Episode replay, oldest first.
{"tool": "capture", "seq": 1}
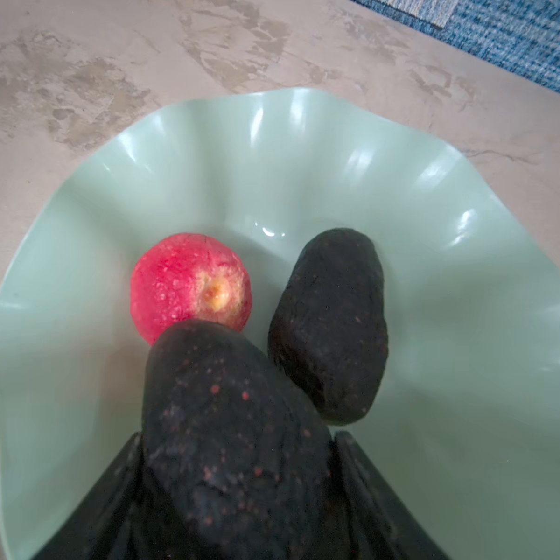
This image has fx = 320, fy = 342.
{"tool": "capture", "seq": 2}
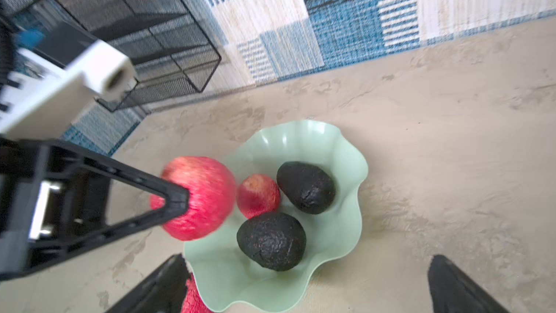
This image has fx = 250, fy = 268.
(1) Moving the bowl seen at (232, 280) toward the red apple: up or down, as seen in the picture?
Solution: up
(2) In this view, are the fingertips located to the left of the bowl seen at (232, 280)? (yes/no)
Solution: No.
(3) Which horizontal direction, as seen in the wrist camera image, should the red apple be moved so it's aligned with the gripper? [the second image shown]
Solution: right
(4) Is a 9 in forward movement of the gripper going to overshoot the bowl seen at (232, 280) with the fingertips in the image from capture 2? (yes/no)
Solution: Yes.
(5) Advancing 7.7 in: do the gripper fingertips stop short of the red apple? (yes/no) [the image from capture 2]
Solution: No.
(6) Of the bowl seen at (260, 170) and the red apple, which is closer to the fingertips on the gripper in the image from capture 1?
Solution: red apple
